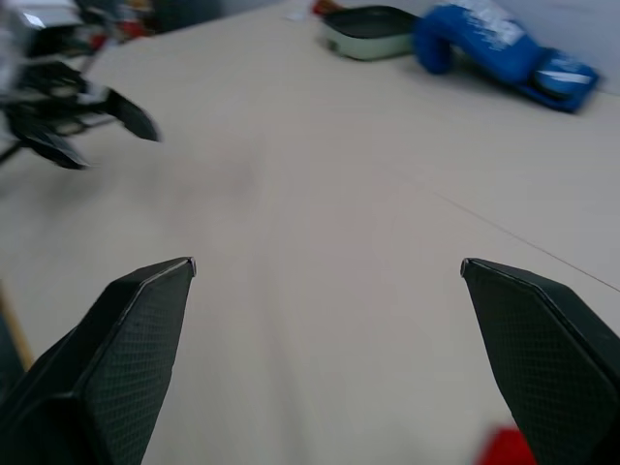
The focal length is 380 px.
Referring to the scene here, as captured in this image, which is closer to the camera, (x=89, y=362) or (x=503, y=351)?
(x=89, y=362)

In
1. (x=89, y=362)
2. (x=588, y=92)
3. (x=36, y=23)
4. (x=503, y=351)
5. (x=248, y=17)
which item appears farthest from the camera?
(x=248, y=17)

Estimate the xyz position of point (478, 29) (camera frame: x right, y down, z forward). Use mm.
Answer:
(235, -280, 524)

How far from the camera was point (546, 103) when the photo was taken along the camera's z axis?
0.496 meters

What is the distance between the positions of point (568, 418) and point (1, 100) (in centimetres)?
41.8

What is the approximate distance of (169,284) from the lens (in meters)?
0.085

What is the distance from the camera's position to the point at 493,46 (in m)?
0.520

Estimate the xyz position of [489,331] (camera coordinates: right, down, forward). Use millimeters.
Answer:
(42, 24, 89)

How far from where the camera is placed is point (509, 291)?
0.262 feet

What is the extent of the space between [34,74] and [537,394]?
15.83 inches

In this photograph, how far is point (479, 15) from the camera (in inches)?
20.69

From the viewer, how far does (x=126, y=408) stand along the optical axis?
6.4 centimetres

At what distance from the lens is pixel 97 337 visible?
0.199ft

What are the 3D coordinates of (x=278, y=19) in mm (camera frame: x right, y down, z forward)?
(-72, -474, 849)

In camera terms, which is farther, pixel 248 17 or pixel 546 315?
pixel 248 17

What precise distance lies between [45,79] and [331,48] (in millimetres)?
501

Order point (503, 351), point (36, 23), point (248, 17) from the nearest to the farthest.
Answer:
point (503, 351) → point (36, 23) → point (248, 17)

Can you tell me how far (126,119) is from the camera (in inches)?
14.83

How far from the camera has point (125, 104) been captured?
1.219 ft

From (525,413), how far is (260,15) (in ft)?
3.209

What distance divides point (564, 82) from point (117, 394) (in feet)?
2.001

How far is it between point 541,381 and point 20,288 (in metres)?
0.400

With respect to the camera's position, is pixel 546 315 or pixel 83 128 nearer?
pixel 546 315
